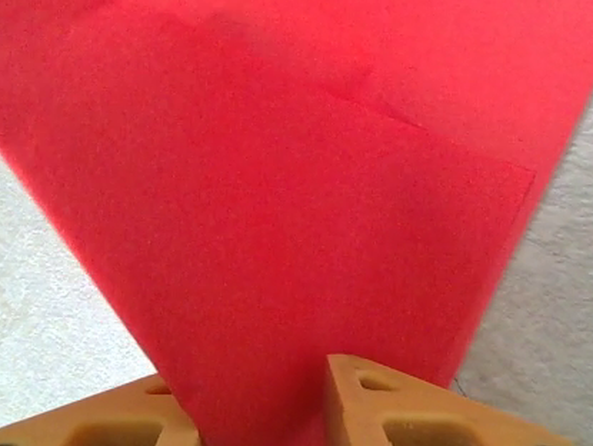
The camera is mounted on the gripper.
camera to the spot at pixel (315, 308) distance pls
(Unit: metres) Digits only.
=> 0.09
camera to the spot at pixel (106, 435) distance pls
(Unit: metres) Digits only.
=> 0.07
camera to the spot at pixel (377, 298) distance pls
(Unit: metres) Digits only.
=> 0.10
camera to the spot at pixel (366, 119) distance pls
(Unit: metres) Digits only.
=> 0.10
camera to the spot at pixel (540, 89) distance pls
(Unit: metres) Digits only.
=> 0.08
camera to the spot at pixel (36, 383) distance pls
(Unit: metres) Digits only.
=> 0.13
